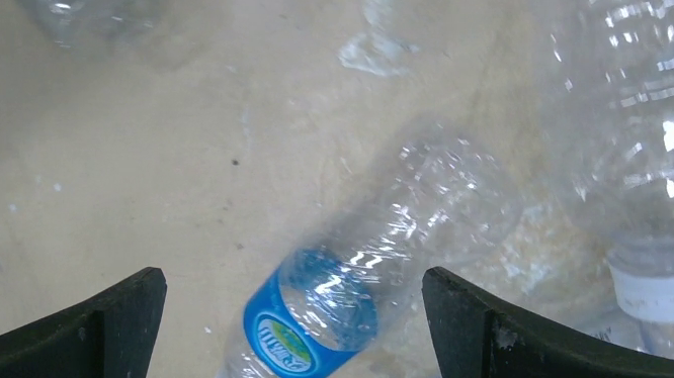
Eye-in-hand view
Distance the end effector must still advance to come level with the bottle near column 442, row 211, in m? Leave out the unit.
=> 0.065
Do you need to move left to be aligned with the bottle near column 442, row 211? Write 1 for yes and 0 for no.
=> 0
